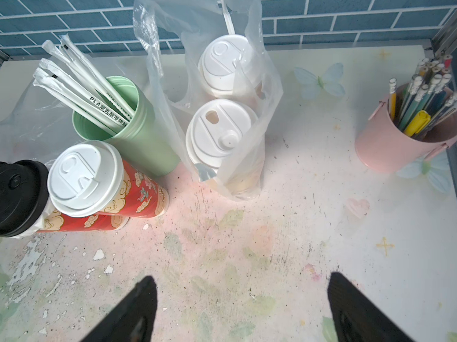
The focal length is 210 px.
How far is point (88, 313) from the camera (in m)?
0.37
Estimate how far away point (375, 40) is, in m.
0.48
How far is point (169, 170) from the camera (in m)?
0.42
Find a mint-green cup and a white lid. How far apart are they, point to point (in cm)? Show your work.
Mint-green cup: at (145, 152), depth ≈ 34.4 cm
White lid: at (84, 178), depth ≈ 24.1 cm
Offset in the image plane ≈ 4.4 cm
Depth offset = 34.4 - 24.1 = 10.3 cm
Total distance = sqrt(offset in the image plane^2 + depth offset^2) = sqrt(4.4^2 + 10.3^2) = 11.2 cm
